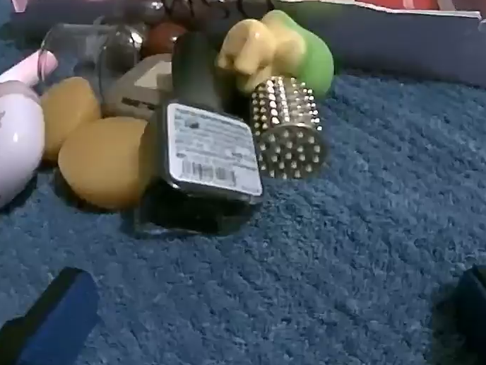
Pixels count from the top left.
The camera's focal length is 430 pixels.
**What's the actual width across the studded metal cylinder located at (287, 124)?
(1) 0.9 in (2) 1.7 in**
(1) 0.9 in

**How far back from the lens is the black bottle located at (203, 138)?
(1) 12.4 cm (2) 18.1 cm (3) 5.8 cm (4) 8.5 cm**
(1) 12.4 cm

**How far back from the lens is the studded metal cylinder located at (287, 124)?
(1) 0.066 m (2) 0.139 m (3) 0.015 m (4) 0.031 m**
(2) 0.139 m

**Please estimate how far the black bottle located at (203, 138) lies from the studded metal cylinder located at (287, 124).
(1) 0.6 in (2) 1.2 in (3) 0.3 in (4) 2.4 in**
(2) 1.2 in

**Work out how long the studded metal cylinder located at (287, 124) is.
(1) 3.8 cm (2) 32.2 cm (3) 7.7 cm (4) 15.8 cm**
(1) 3.8 cm

